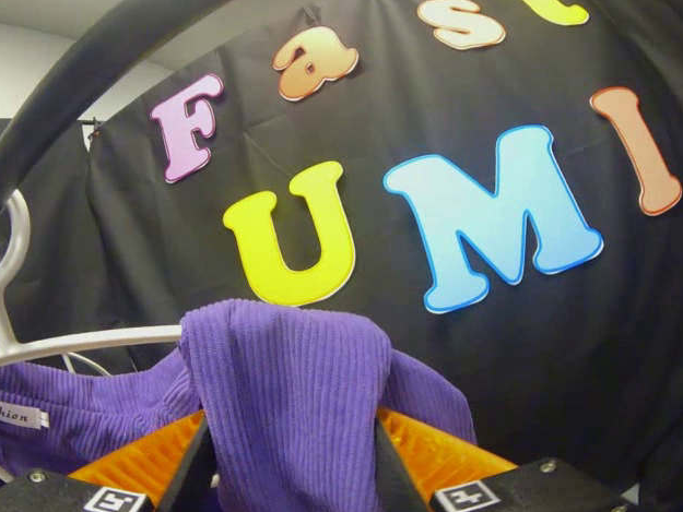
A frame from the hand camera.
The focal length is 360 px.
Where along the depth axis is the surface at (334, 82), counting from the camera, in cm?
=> 81.8 cm.
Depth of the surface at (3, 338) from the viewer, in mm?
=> 93 mm.
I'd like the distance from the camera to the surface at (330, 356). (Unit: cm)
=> 13.4 cm.
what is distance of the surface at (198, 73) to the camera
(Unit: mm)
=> 960 mm.
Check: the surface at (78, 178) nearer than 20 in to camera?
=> No.
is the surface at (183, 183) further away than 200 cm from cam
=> No.
